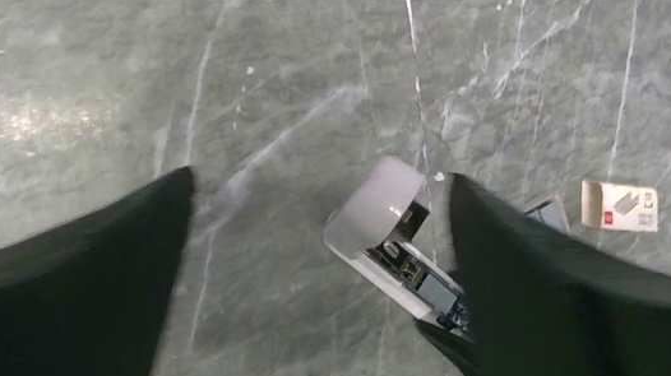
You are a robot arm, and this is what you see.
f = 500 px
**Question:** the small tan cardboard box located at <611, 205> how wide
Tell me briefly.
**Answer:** Around 3.0 cm across.

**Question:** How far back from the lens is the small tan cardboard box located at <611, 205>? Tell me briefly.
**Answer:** Roughly 33.1 cm from the viewpoint.

